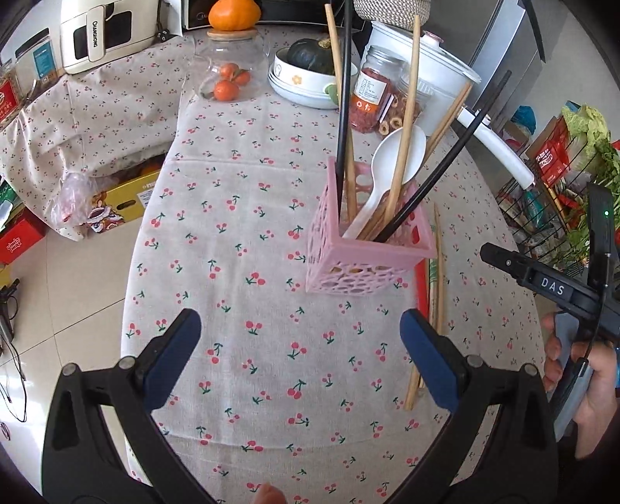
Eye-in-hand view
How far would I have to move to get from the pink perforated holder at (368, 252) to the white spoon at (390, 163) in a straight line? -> 69 mm
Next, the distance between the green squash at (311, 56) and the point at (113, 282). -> 654 mm
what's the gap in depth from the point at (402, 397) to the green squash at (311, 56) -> 123 mm
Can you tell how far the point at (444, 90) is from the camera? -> 281 mm
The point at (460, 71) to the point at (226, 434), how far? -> 540 mm
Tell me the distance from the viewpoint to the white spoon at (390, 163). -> 155 mm
